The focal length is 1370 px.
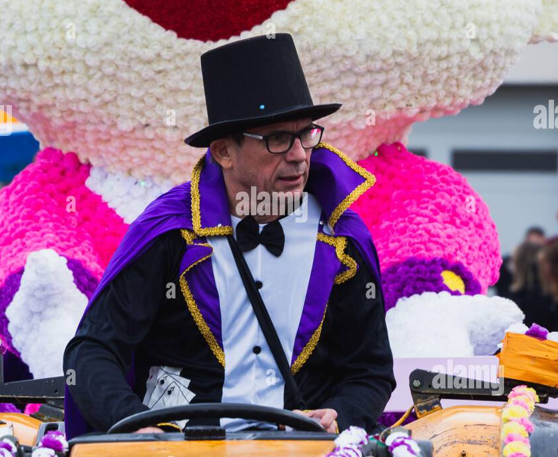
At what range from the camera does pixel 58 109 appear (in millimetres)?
4346

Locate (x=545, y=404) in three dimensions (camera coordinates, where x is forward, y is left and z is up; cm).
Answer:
(370, -72, -48)

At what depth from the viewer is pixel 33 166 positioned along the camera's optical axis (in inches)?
180

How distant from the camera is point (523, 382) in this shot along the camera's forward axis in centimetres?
343

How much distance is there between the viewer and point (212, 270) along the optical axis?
335 centimetres

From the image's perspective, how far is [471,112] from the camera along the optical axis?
15035 millimetres

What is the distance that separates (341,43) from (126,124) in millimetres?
719

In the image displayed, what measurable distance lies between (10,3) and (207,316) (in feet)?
4.50

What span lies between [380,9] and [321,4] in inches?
7.2

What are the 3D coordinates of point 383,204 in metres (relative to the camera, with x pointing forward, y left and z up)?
(4.45, -0.34, 0.08)

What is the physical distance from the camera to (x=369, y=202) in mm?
4451

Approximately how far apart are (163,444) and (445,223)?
190 cm

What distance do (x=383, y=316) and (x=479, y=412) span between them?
342mm

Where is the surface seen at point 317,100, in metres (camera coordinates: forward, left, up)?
(4.23, -0.12, 0.39)

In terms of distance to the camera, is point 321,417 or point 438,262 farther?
point 438,262

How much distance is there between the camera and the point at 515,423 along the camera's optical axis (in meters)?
3.20

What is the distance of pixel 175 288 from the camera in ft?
11.0

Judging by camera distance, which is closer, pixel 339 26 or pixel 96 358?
pixel 96 358

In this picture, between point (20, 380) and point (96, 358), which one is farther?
point (20, 380)

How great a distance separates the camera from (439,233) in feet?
14.0

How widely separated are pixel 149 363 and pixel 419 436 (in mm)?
696
